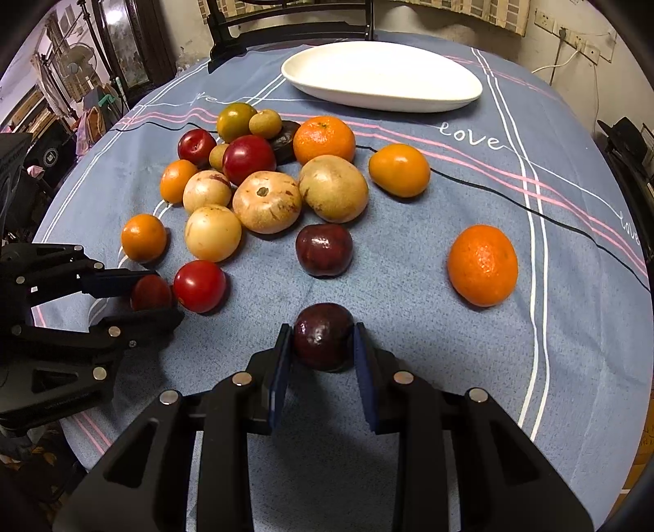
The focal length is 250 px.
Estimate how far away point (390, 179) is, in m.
0.152
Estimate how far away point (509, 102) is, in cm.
21.8
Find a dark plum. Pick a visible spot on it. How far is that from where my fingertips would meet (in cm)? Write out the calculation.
Where the fingertips would meet: pixel (325, 336), depth: about 12.9 cm
Dark plum: pixel (322, 341), depth: about 10.8 cm
Ahead = object depth - fingertip depth = 10.8 - 12.9 = -2.1 cm
Right of the fingertips: about -0.2 cm
Down from the fingertips: about -0.4 cm
Distance = sqrt(ahead^2 + right^2 + down^2) = sqrt((-2.1)^2 + (-0.2)^2 + (-0.4)^2) = 2.1 cm
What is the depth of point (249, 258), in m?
0.157
